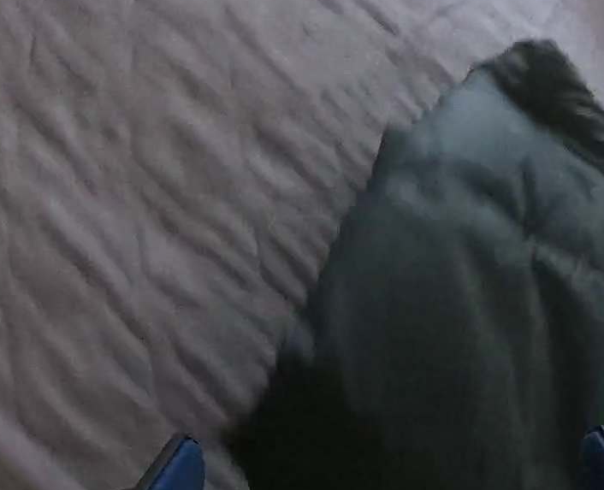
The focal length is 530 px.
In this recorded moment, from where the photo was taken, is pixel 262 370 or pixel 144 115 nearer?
pixel 262 370

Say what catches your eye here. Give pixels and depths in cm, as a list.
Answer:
- dark green padded jacket [511,337]: 16.4 cm
- grey bedsheet [14,140]: 18.3 cm

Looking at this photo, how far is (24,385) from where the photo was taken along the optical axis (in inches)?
5.83

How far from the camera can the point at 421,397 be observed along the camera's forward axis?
0.491 ft

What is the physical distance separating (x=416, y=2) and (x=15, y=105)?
1.038 feet

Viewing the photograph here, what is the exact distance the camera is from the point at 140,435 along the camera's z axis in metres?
0.159

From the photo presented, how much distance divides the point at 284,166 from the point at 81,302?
0.372 feet

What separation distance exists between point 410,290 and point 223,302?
0.238 feet

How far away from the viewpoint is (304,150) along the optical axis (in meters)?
0.251

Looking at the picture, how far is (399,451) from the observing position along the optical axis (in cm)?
14.5

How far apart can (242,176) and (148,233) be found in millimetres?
53

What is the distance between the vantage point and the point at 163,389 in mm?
171

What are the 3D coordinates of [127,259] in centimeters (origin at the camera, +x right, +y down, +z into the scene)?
(-6.5, 0.4, 18.6)

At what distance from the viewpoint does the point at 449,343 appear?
15.6cm

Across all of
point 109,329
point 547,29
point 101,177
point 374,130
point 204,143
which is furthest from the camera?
point 547,29

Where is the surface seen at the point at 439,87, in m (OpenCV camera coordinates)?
(0.091, -0.110, 0.340)

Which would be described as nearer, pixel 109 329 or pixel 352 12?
pixel 109 329

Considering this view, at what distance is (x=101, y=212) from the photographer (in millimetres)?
189
